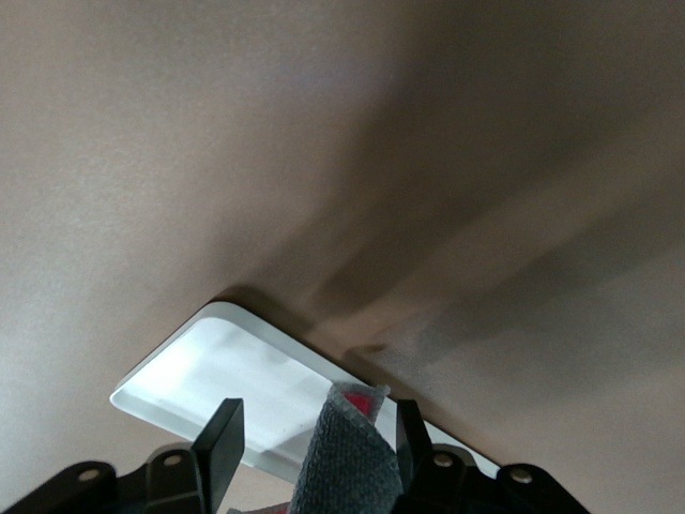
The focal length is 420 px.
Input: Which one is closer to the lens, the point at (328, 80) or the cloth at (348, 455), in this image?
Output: The point at (328, 80)
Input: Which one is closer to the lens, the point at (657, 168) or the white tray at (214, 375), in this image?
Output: The point at (657, 168)
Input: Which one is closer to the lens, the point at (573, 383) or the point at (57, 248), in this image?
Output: The point at (57, 248)
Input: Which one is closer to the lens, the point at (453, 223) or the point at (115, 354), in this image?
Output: The point at (453, 223)
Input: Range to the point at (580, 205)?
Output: 12 centimetres
